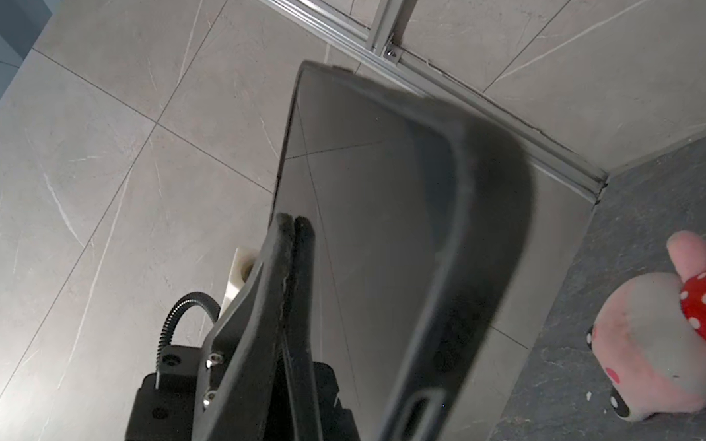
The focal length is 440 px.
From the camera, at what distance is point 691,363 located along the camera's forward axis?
1.231ft

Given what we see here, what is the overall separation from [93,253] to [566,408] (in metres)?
0.692

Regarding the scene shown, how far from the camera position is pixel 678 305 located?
1.300 ft

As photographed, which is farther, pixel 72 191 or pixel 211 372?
pixel 72 191

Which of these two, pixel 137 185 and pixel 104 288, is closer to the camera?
pixel 104 288

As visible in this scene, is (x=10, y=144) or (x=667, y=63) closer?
(x=667, y=63)

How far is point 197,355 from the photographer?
7.01 inches

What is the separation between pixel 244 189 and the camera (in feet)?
2.372

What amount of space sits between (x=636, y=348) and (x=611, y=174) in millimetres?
439

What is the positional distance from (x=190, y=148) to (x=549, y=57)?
0.536 meters

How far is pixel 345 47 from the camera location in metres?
0.800

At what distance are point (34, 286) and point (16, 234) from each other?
0.083 metres

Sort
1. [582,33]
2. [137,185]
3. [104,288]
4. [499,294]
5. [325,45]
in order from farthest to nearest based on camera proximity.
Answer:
[325,45]
[137,185]
[104,288]
[582,33]
[499,294]

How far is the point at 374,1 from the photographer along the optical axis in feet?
2.382

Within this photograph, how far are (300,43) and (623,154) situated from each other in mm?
529

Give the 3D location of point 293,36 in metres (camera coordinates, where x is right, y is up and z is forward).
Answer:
(-0.108, 0.288, 0.794)

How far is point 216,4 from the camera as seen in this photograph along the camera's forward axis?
0.785 m

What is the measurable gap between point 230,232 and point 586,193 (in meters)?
0.581

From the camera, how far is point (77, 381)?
61.0 cm

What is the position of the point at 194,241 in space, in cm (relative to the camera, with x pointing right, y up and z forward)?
(-25.8, -3.2, 69.0)

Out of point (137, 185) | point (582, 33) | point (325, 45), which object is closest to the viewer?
point (582, 33)

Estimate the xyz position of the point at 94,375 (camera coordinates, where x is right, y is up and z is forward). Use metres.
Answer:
(-0.398, -0.221, 0.616)

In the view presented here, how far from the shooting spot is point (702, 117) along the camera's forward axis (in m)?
0.620
